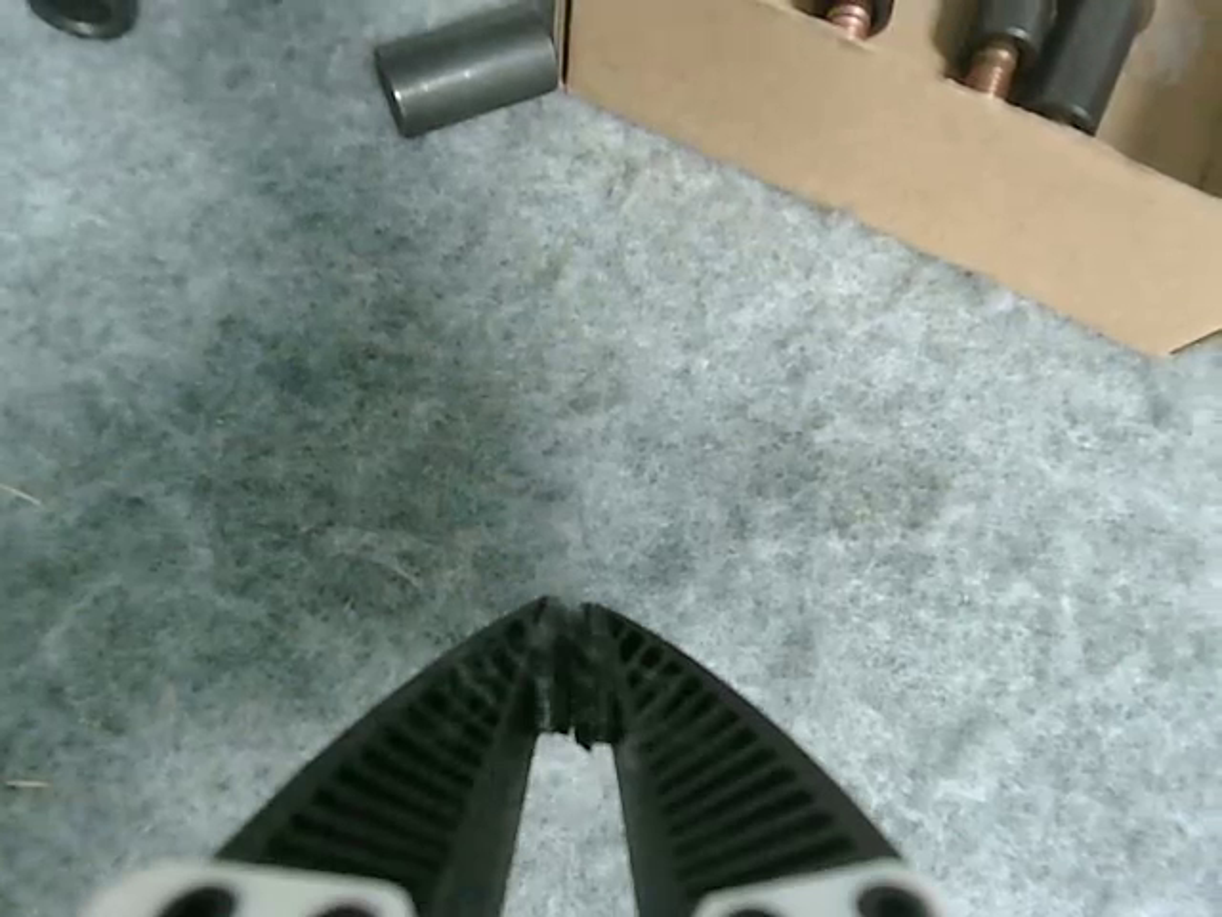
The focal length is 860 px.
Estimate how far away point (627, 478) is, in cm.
17.0
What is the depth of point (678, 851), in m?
0.09
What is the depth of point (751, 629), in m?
0.17
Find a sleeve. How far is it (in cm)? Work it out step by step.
Pixel: (468, 63)
Endpoints: (385, 94), (554, 40)
Size in pixels = √((554 - 385)² + (94 - 40)²) = 177 px
True size ≈ 3.6 cm
Distance from the camera = focal length × true size / size in pixels = 860 × 3.6 / 177 = 17.5 cm
